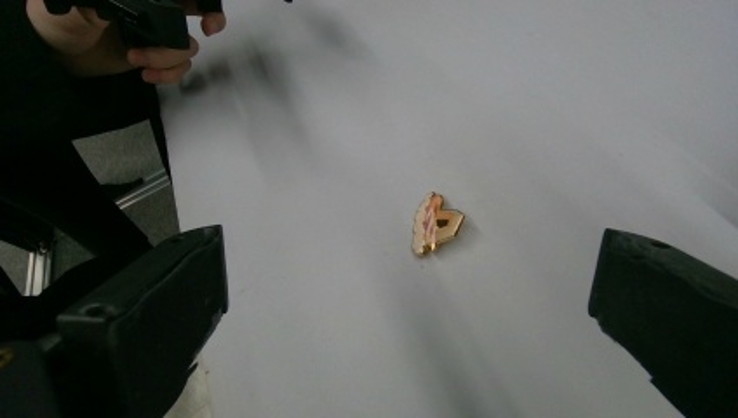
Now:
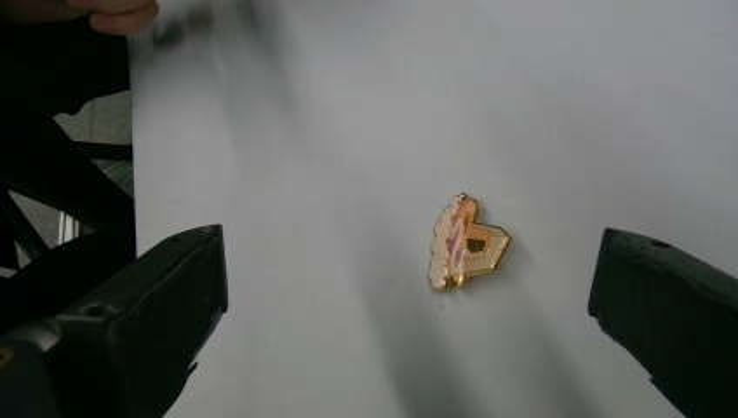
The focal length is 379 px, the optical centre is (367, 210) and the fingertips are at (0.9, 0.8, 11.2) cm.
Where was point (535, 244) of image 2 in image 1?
[481, 223]
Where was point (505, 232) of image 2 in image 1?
[461, 212]
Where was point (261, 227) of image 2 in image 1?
[283, 224]
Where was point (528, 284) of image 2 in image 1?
[478, 247]
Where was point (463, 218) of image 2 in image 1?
[433, 207]
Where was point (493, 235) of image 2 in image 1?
[453, 215]
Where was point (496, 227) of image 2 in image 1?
[455, 210]
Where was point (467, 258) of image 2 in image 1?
[437, 231]
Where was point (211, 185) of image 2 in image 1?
[240, 197]
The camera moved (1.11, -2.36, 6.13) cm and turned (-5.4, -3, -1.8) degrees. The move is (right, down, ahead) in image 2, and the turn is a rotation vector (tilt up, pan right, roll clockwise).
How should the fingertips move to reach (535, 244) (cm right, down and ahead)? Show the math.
In image 1: (481, 223)
Lens distortion: small
Without the rotation = (481, 223) rotated by (5.4, 3, 1.8) degrees = (503, 191)
Shift in y = 191 − 244 = -53 px
Pixels from centre = 191 − 210 = -19 px
Depth = (focal length × move down − pixels from centre × move ahead) ÷ shift = (379 × (-2.36) − (-19) × 6.13) ÷ (-53) = (-894.44 − (-116.47)) ÷ (-53) = -777.97 ÷ (-53) = 14.7 cm
Right of the camera = (x − centre x) × depth ÷ focal length = (535 − 367) × 14.7 ÷ 379 = 6.5 cm
Down from the camera = (y − centre y) × depth ÷ focal length = (244 − 210) × 14.7 ÷ 379 = 1.3 cm
From the fingertips = (right, down, depth) − fingertips = (6.5, 1.3, 14.7) − (0.9, 0.8, 11.2) = (5.6, 0.5, 3.5) cm
Would closing now pinch that exact spot? no
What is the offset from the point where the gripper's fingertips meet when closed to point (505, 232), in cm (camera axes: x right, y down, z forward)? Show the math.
In image 1: (461, 212)
Lens distortion: small
Without the rotation = (461, 212) rotated by (5.4, 3, 1.8) degrees = (483, 179)
Shift in y = 179 − 232 = -53 px
Pixels from centre = 179 − 210 = -31 px
Depth = (focal length × move down − pixels from centre × move ahead) ÷ shift = (379 × (-2.36) − (-31) × 6.13) ÷ (-53) = (-894.44 − (-190.03)) ÷ (-53) = -704.41 ÷ (-53) = 13.3 cm
Right of the camera = (x − centre x) × depth ÷ focal length = (505 − 367) × 13.3 ÷ 379 = 4.8 cm
Down from the camera = (y − centre y) × depth ÷ focal length = (232 − 210) × 13.3 ÷ 379 = 0.8 cm
From the fingertips = (right, down, depth) − fingertips = (4.8, 0.8, 13.3) − (0.9, 0.8, 11.2) = (3.9, 0.0, 2.1) cm
Would closing now pinch that exact spot? no
